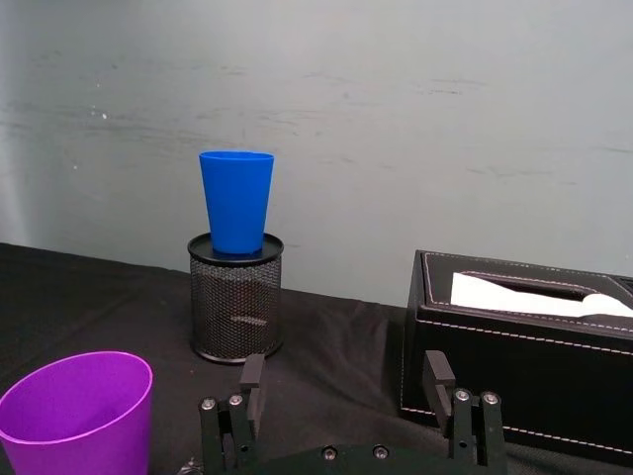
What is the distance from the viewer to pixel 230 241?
0.326 m

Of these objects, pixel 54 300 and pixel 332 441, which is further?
pixel 54 300

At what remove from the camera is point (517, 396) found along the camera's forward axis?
0.257m

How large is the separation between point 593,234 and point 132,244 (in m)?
0.919

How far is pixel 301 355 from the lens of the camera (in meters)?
0.355

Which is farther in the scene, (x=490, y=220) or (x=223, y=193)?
(x=490, y=220)

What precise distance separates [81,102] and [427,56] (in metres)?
0.683

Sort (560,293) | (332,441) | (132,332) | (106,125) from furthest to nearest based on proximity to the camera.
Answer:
(106,125), (132,332), (560,293), (332,441)

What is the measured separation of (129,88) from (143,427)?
2.470ft

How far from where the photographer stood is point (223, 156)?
0.345 metres

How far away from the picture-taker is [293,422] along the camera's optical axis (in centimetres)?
27.6

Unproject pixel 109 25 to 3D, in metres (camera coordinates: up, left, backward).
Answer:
(0.406, 0.393, -0.735)

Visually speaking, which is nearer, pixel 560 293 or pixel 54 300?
pixel 560 293

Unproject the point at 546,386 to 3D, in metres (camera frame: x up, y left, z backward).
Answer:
(-0.096, -0.150, -0.250)

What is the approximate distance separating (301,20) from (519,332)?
626mm

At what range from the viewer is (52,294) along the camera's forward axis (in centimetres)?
43.4

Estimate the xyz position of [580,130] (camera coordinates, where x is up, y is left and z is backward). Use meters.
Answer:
(0.177, -0.434, -0.633)

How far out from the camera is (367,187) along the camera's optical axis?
0.727 m

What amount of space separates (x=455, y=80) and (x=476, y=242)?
289 millimetres

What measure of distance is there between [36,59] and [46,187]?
265 millimetres

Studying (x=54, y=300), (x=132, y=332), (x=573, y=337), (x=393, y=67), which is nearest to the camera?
(x=573, y=337)

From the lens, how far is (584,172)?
2.134 feet

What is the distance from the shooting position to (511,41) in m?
0.615
